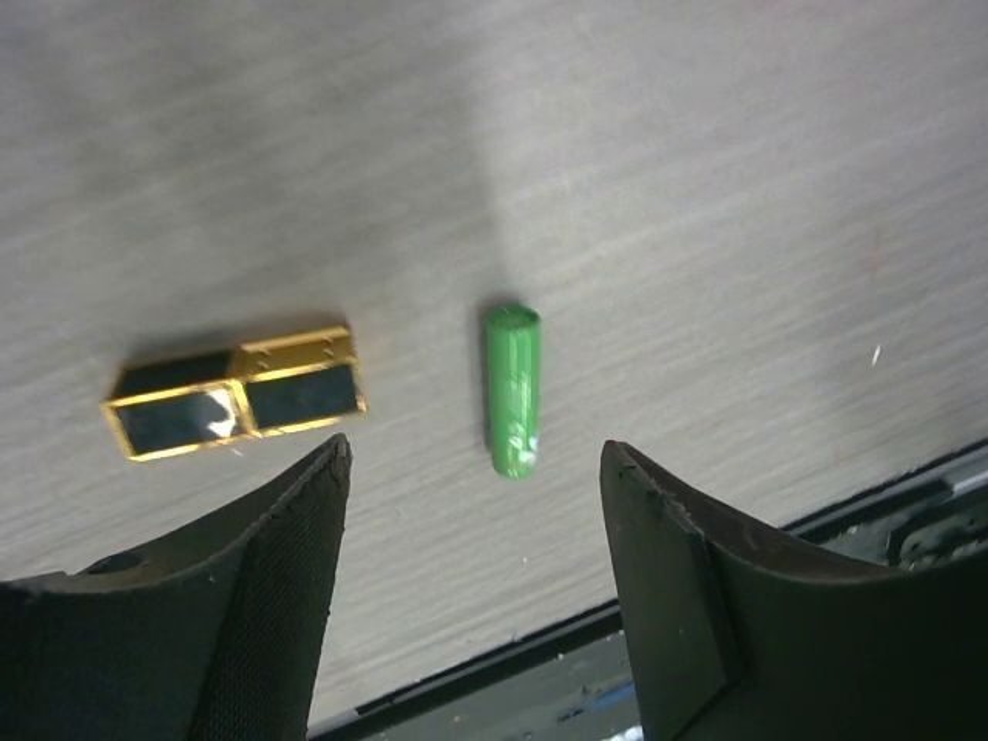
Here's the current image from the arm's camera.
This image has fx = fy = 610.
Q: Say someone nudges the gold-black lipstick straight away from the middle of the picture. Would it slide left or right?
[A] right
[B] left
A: [B]
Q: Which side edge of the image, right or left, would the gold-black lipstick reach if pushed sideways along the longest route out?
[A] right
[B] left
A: [A]
